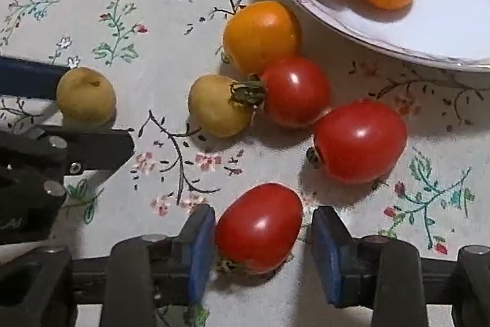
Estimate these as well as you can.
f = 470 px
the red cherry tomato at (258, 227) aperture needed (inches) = 1
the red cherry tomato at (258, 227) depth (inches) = 6
